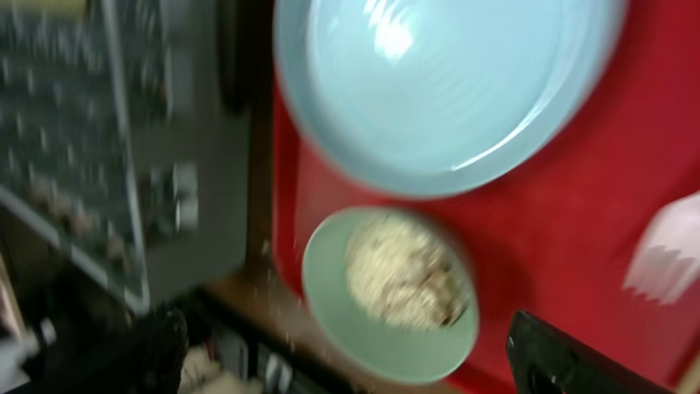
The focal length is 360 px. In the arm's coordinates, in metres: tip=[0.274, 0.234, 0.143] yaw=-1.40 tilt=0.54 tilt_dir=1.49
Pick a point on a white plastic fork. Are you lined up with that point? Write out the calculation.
White plastic fork: at (664, 268)
Where the gripper would land: (469, 193)
Gap right in the image ≈ 0.097 m
Gap up in the image ≈ -0.024 m
Image right, in the arm's axes = (cos(yaw), sin(yaw)) = (cos(-1.40), sin(-1.40)) = (0.170, -0.985)
Image up, in the arm's axes = (-sin(yaw), cos(yaw)) = (0.985, 0.170)
Move = gap right × image right + gap up × image up = 0.097 × (0.170, -0.985) + (-0.024) × (0.985, 0.170) = (-0.007, -0.100) m
New position = tip + move = (0.274, 0.234) + (-0.007, -0.100) = (0.267, 0.134) m
Distance to move = √((-0.007)² + (-0.100)²) = 0.100 m
Lined up (within 0.02 m)? 0.100 ≥ 0.02, so no
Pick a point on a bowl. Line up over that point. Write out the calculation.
Bowl: at (409, 356)
Where the gripper would land: (469, 193)
Gap right in the image ≈ -0.028 m
Gap up in the image ≈ -0.129 m
Image right, in the arm's axes = (cos(yaw), sin(yaw)) = (cos(-1.40), sin(-1.40)) = (0.170, -0.985)
Image up, in the arm's axes = (-sin(yaw), cos(yaw)) = (0.985, 0.170)
Move = gap right × image right + gap up × image up = -0.028 × (0.170, -0.985) + (-0.129) × (0.985, 0.170) = (-0.132, 0.006) m
New position = tip + move = (0.274, 0.234) + (-0.132, 0.006) = (0.142, 0.240) m
Distance to move = √((-0.132)² + 0.006²) = 0.132 m
Lined up before the move (within 0.02 m)? 0.132 ≥ 0.02, so no
